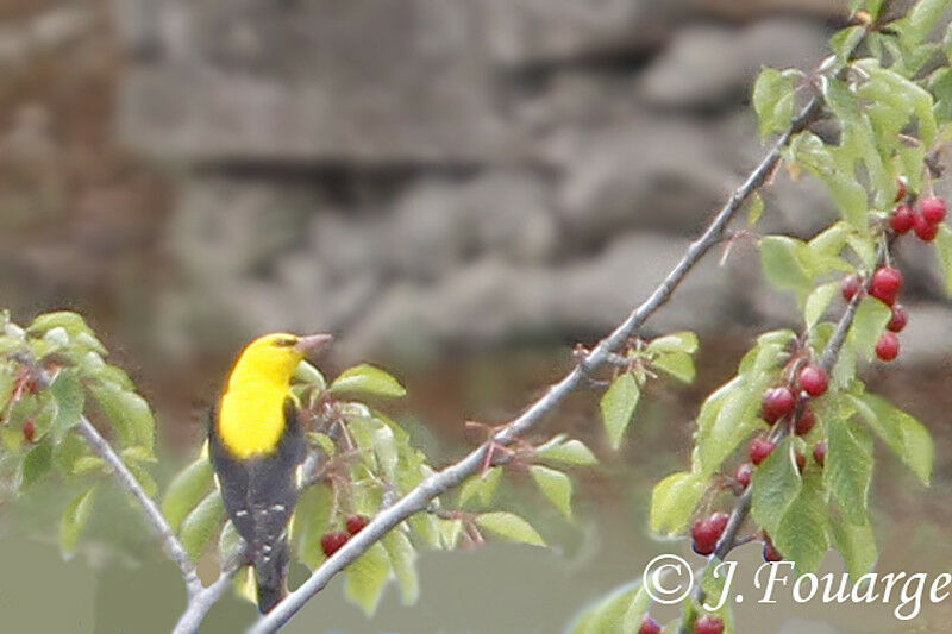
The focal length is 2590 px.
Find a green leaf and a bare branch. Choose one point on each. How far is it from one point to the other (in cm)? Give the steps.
Green leaf: pixel (803, 526), depth ≈ 192.5 cm
Bare branch: pixel (143, 502), depth ≈ 207.4 cm
Offset in the image plane ≈ 51.0 cm
Depth offset = 207.4 − 192.5 = 14.9 cm
Distance = √(offset in the image plane² + depth offset²) = √(51.0² + 14.9²) = 53.1 cm
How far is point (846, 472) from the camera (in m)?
1.90
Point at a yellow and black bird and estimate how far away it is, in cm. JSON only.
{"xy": [263, 452], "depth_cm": 216.3}
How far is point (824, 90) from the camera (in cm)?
185.5
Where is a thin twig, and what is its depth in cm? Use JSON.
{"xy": [783, 428], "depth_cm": 193.9}
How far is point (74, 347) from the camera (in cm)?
214.0
